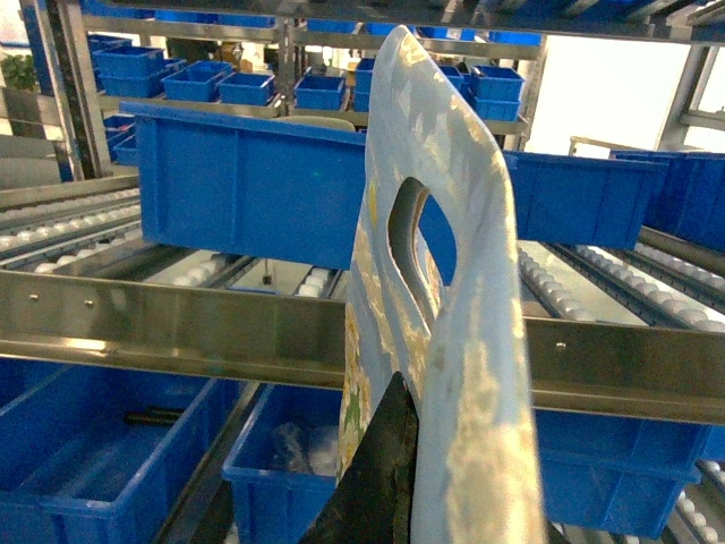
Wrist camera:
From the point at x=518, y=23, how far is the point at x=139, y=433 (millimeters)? 1299 mm
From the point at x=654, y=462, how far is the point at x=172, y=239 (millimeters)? 851 mm
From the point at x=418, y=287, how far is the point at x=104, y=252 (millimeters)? 635 mm
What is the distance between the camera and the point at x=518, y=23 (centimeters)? 104.6 cm
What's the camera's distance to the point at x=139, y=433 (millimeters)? 1068 mm
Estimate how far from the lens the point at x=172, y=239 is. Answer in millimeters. 592 mm
